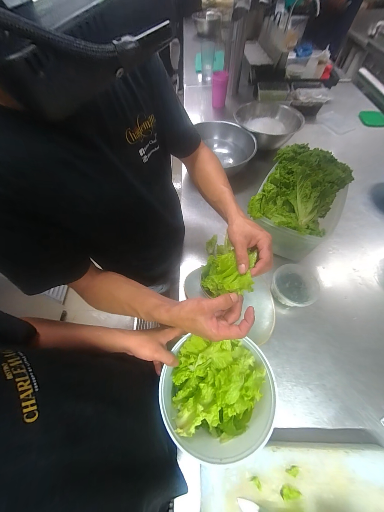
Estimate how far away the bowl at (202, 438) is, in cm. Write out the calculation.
Opposite edges: (241, 339), (240, 461)
Real span ≈ 24.6 cm
Span in pixels = √((241 − 240)² + (461 − 339)²) = 122 px
Focal length ≈ 200 px
Depth = focal length × real span ÷ span in pixels = 200 × 24.6 ÷ 122 = 40.3 cm
